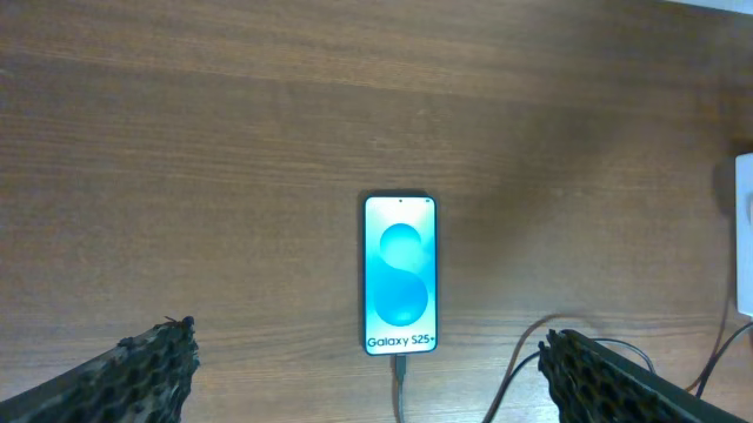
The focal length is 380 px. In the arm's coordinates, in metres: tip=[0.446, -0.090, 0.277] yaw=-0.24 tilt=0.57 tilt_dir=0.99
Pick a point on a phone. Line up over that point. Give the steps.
Phone: at (401, 281)
Where the gripper would land: (314, 268)
Offset right in the picture: about 0.086 m
Offset up in the picture: about -0.012 m
Picture right, in the arm's axes = (cos(yaw), sin(yaw)) = (cos(-0.24), sin(-0.24)) = (0.971, -0.238)
Picture up, in the arm's axes = (-sin(yaw), cos(yaw)) = (0.238, 0.971)
Move = offset right * picture right + offset up * picture up = 0.086 * (0.971, -0.238) + (-0.012) * (0.238, 0.971) = (0.081, -0.032) m
Goal = tip + move = (0.446, -0.090) + (0.081, -0.032) = (0.527, -0.122) m
Length of the move = sqrt(0.081^2 + (-0.032)^2) = 0.087 m
Lined up to begin with (within 0.02 m)? 0.087 >= 0.02, so no
